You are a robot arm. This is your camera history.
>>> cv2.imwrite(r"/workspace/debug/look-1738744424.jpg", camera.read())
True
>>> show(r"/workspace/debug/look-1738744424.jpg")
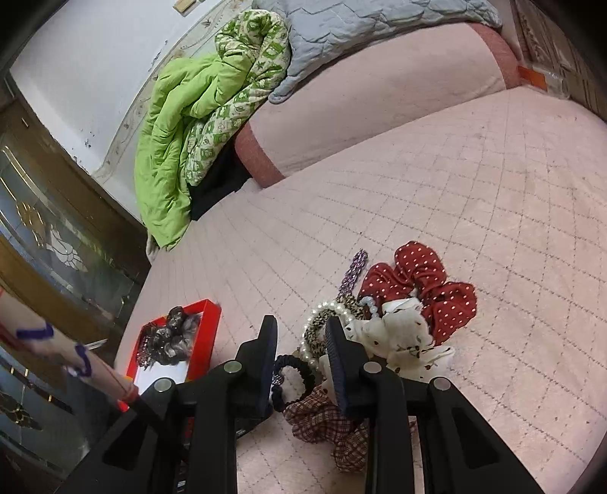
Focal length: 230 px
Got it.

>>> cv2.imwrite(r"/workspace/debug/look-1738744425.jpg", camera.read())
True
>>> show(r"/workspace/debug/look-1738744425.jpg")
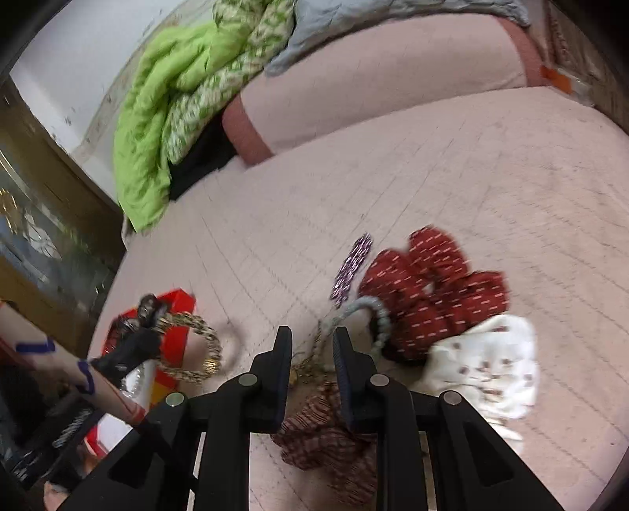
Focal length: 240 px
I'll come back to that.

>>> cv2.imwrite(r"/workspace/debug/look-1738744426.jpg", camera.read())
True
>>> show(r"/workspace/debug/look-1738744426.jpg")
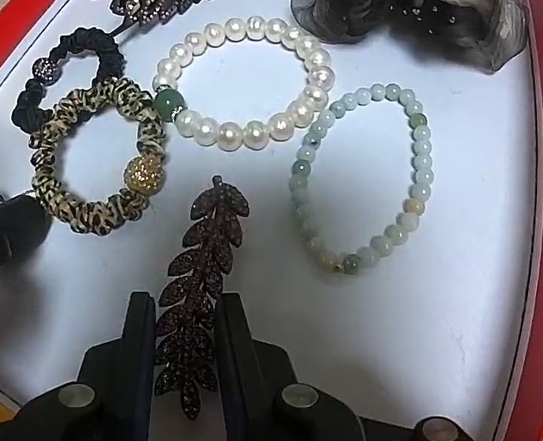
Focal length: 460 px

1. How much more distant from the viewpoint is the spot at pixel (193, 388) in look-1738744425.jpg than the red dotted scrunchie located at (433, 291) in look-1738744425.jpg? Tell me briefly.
By about 0.075 m.
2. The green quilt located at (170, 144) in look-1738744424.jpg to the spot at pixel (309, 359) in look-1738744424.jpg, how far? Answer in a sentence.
I'd say 0.717 m.
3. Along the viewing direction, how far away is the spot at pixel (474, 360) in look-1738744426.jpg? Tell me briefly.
Approximately 0.114 m.
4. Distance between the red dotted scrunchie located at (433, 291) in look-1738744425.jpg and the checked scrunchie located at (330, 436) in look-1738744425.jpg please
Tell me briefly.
approx 0.101 m
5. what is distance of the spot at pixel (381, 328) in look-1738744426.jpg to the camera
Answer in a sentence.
I'd estimate 0.122 m.
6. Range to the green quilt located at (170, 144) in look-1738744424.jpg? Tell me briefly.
0.576 m.
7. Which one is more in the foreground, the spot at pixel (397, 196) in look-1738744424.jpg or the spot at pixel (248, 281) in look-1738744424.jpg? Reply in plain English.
The spot at pixel (397, 196) in look-1738744424.jpg, by the look of it.
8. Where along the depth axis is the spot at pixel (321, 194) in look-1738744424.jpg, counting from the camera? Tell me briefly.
Roughly 0.371 m.
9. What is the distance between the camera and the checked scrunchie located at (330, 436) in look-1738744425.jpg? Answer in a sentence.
It's about 0.106 m away.
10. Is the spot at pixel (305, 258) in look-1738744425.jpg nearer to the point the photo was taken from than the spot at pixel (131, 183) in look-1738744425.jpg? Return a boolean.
true
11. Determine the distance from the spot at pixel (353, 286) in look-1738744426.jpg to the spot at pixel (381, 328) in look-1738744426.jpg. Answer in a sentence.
It's about 0.015 m.
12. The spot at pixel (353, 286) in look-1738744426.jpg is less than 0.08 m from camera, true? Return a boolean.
false
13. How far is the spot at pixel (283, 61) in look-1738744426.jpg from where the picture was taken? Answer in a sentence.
It's about 0.172 m away.
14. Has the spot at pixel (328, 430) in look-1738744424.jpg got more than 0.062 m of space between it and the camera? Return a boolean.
true
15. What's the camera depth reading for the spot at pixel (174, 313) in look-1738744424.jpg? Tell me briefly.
Roughly 0.306 m.
